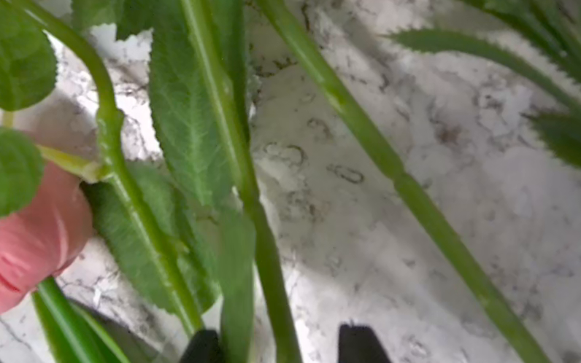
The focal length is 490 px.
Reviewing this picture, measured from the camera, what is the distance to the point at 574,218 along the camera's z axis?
0.376 ft

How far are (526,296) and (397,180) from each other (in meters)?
0.038

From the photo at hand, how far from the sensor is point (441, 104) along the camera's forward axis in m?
0.113

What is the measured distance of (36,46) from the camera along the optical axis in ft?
0.378

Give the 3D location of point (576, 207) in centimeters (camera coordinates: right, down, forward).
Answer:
(6.3, 0.4, 11.4)

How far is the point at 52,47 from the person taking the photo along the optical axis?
0.119 metres

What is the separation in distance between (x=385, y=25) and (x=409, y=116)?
2.1cm

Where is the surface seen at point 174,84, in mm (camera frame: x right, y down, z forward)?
(-27, -21, 109)

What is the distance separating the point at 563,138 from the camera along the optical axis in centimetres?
10.8

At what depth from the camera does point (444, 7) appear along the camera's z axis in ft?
0.350

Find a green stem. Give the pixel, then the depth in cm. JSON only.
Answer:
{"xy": [266, 270], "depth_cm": 10.5}

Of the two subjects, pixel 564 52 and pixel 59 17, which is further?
pixel 59 17

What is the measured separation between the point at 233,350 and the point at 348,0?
0.242ft

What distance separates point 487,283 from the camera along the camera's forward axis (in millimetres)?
123

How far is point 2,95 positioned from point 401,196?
0.096 m

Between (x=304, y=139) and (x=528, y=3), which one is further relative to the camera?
(x=304, y=139)

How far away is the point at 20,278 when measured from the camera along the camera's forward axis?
0.385 ft
